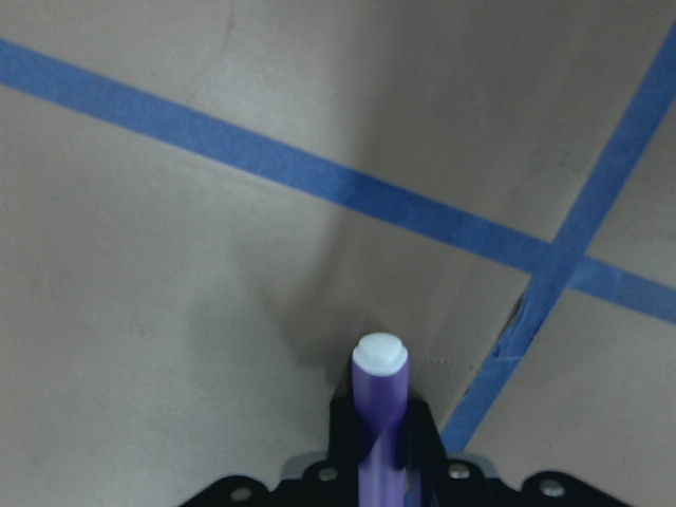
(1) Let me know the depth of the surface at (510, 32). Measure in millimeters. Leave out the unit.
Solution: 112
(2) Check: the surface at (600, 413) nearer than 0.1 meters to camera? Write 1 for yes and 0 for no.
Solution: 0
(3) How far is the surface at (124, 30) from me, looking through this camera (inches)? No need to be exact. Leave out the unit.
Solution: 4
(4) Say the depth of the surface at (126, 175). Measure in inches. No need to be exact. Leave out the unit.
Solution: 5
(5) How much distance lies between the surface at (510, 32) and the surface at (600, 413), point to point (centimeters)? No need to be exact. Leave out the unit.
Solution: 12
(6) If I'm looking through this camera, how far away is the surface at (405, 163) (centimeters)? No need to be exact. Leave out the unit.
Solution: 12
